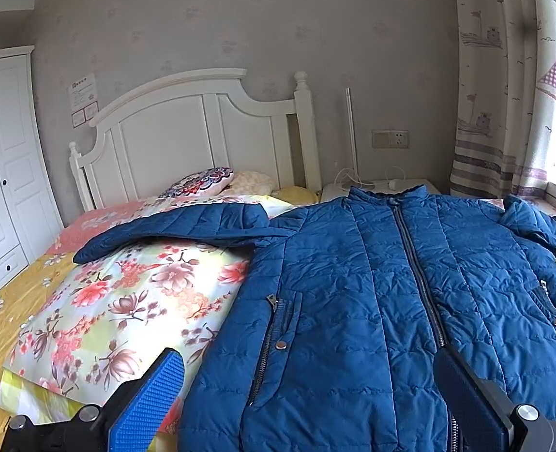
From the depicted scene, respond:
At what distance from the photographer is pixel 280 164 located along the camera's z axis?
1426mm

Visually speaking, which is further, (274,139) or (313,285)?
(274,139)

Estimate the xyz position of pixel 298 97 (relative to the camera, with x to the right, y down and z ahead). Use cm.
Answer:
(8.2, -58.5, 127.3)

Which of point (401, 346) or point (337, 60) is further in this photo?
point (337, 60)

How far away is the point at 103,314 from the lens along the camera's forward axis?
0.382m

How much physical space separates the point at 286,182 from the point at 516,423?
4.698ft

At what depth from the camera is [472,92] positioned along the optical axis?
2.942 feet

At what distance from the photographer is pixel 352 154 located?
53.49 inches

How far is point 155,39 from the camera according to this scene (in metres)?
1.293

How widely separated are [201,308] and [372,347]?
0.261m

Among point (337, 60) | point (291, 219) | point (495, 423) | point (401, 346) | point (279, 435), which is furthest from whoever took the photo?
point (337, 60)

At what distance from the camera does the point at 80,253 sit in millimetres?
551

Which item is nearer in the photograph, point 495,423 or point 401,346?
point 495,423

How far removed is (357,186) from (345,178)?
3.93 inches

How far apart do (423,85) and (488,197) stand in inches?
23.54

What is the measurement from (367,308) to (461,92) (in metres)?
1.088

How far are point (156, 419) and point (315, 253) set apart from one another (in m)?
0.427

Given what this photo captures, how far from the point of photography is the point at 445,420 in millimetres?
179

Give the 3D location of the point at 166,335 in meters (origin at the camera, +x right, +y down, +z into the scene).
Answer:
(-0.152, 0.139, 0.360)

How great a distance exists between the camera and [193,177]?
136.7 centimetres

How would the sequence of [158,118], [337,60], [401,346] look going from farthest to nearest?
[158,118]
[337,60]
[401,346]

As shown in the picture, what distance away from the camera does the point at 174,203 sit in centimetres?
75.5

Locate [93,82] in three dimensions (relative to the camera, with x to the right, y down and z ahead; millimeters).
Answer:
(-1147, -923, 1435)
